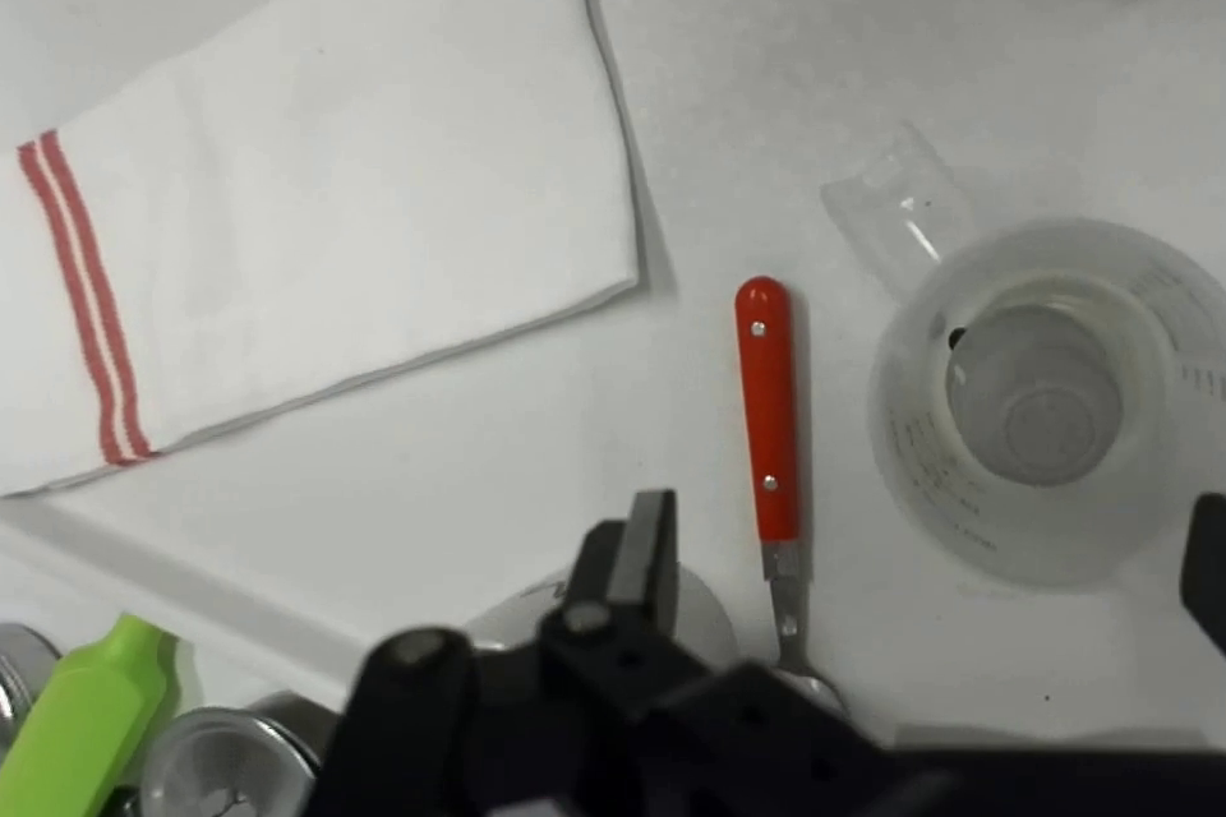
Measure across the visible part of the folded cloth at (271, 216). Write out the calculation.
Actual size ≈ 14.5 cm
Opposite edges: (210, 40), (332, 392)
Size in pixels = √((332 − 210)² + (392 − 40)²) = 373 px
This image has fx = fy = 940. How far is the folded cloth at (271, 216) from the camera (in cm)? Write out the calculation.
Depth = focal length × actual size ÷ size in pixels = 940 × 14.5 ÷ 373 = 36.5 cm
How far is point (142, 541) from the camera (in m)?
0.41
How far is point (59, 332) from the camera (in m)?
0.40
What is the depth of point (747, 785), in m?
0.09
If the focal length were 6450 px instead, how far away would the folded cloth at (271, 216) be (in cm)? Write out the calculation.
Depth = focal length × actual size ÷ size in pixels = 6450 × 14.5 ÷ 373 = 250.7 cm
